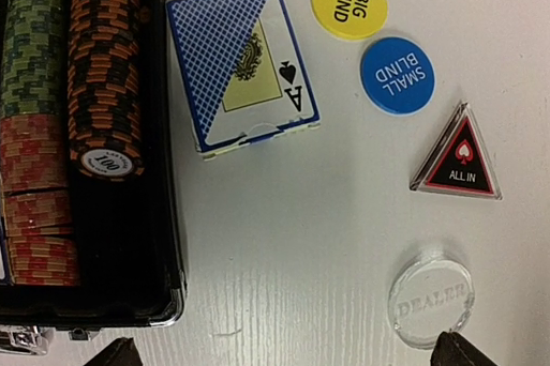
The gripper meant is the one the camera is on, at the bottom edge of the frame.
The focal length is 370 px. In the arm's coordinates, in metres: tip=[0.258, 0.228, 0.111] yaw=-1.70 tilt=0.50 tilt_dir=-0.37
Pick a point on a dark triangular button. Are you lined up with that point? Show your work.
Dark triangular button: pixel (458, 158)
Going straight down, the gripper lands at: (258, 270)
Offset right in the image ≈ 0.127 m
Offset up in the image ≈ 0.065 m
Image right, in the arm's axes = (cos(yaw), sin(yaw)) = (cos(-1.70), sin(-1.70)) = (-0.129, -0.992)
Image up, in the arm's axes = (-sin(yaw), cos(yaw)) = (0.992, -0.129)
Move = offset right * image right + offset up * image up = 0.127 * (-0.129, -0.992) + 0.065 * (0.992, -0.129) = (0.048, -0.134) m
New position = tip + move = (0.258, 0.228) + (0.048, -0.134) = (0.306, 0.094) m
Distance to move = sqrt(0.048^2 + (-0.134)^2) = 0.142 m
Lined up (within 0.02 m)? 0.142 >= 0.02, so no
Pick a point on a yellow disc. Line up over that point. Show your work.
Yellow disc: pixel (348, 3)
Going straight down, the gripper lands at: (258, 270)
Offset right in the image ≈ 0.057 m
Offset up in the image ≈ 0.163 m
Image right, in the arm's axes = (cos(yaw), sin(yaw)) = (cos(-1.70), sin(-1.70)) = (-0.129, -0.992)
Image up, in the arm's axes = (-sin(yaw), cos(yaw)) = (0.992, -0.129)
Move = offset right * image right + offset up * image up = 0.057 * (-0.129, -0.992) + 0.163 * (0.992, -0.129) = (0.154, -0.078) m
New position = tip + move = (0.258, 0.228) + (0.154, -0.078) = (0.412, 0.150) m
Distance to move = sqrt(0.154^2 + (-0.078)^2) = 0.173 m
Lined up before moving (within 0.02 m)? 0.173 >= 0.02, so no
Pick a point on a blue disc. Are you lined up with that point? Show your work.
Blue disc: pixel (397, 75)
Going straight down, the gripper lands at: (258, 270)
Offset right in the image ≈ 0.086 m
Offset up in the image ≈ 0.117 m
Image right, in the arm's axes = (cos(yaw), sin(yaw)) = (cos(-1.70), sin(-1.70)) = (-0.129, -0.992)
Image up, in the arm's axes = (-sin(yaw), cos(yaw)) = (0.992, -0.129)
Move = offset right * image right + offset up * image up = 0.086 * (-0.129, -0.992) + 0.117 * (0.992, -0.129) = (0.105, -0.100) m
New position = tip + move = (0.258, 0.228) + (0.105, -0.100) = (0.363, 0.128) m
Distance to move = sqrt(0.105^2 + (-0.100)^2) = 0.145 m
Lined up (within 0.02 m)? 0.145 >= 0.02, so no
